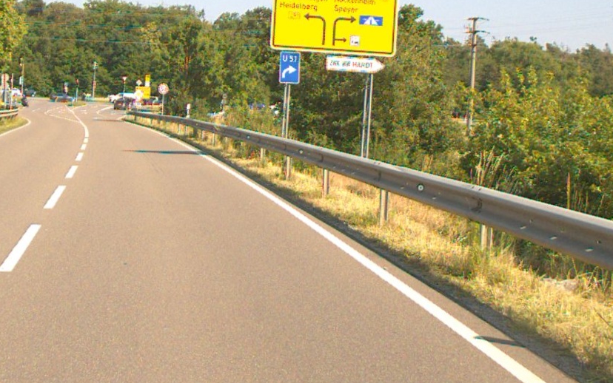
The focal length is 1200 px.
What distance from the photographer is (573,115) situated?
2104 centimetres

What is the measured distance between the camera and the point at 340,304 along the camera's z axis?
896 cm

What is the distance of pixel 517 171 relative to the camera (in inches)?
913

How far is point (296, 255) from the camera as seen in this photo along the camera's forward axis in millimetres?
11672

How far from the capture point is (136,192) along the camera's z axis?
18.7 meters

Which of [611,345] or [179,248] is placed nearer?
[611,345]

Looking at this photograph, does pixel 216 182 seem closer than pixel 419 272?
No

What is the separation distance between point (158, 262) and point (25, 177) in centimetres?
1145

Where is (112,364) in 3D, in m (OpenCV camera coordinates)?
(-1.11, 0.95, 6.87)

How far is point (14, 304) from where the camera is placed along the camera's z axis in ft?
28.5

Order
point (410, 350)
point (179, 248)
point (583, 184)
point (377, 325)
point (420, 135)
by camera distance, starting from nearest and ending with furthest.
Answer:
1. point (410, 350)
2. point (377, 325)
3. point (179, 248)
4. point (583, 184)
5. point (420, 135)

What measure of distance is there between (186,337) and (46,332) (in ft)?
3.04

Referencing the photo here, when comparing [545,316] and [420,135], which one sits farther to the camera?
[420,135]

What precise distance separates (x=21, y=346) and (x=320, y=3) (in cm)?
2355

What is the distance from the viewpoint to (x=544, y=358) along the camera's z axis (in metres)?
7.23

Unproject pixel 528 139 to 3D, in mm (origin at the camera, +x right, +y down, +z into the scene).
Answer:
(3459, -789, 19033)

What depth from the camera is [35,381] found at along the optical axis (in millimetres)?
6345

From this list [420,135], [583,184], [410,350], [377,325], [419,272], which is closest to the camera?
[410,350]

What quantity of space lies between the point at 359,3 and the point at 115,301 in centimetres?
2213

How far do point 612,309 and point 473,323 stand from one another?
2124mm

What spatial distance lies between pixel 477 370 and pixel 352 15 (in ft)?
78.6

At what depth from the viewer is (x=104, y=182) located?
20926mm

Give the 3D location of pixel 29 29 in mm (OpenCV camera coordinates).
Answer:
(-17086, -9487, 72456)
